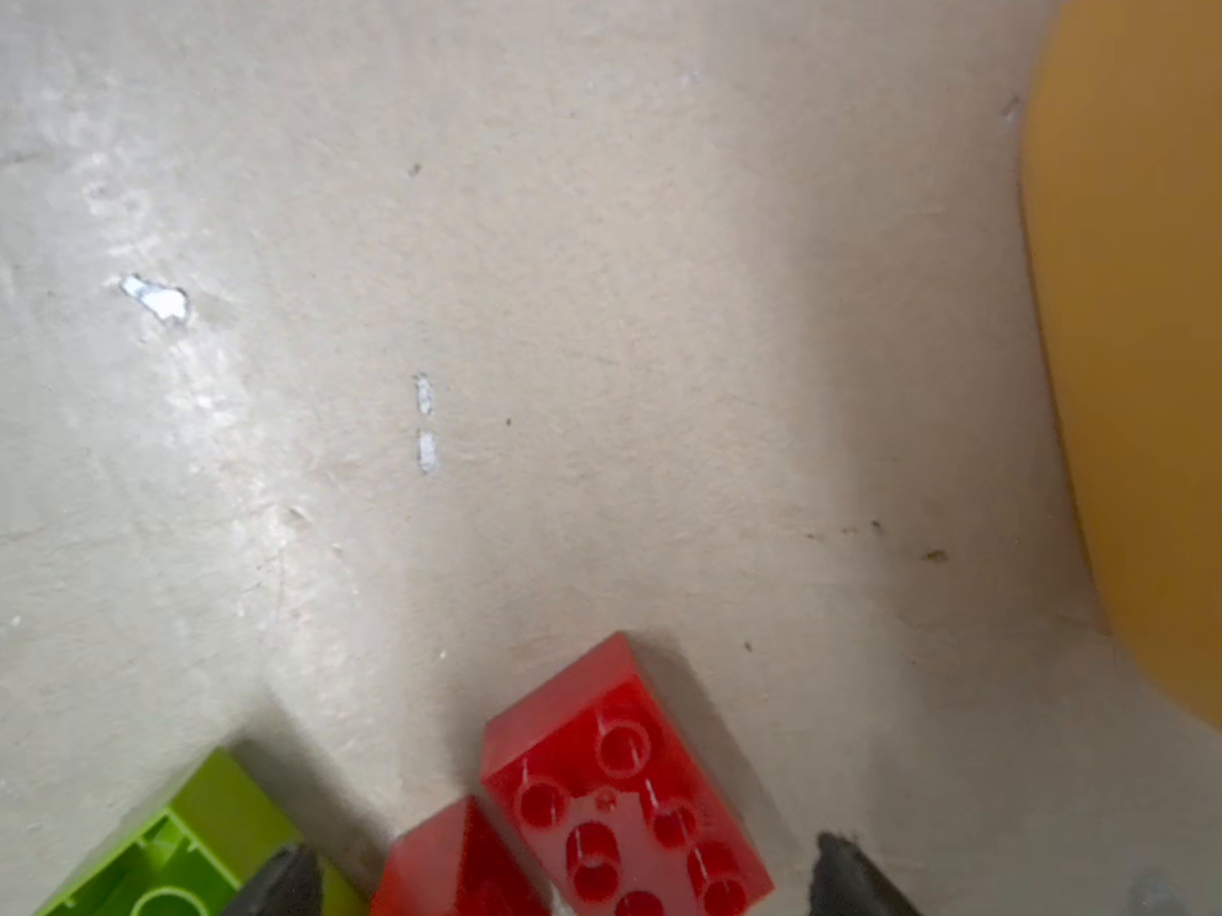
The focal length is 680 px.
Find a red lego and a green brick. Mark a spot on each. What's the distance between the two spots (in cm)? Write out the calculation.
Red lego: pixel (607, 796), depth: about 11.9 cm
Green brick: pixel (128, 913), depth: about 11.9 cm
Difference across the image: about 8.6 cm
Depth difference = 11.9 - 11.9 = 0.0 cm
Total distance = sqrt(difference across the image^2 + depth difference^2) = sqrt(8.6^2 + 0.0^2) = 8.6 cm
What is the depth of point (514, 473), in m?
0.127
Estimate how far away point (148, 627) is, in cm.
12.8
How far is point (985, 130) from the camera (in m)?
0.121
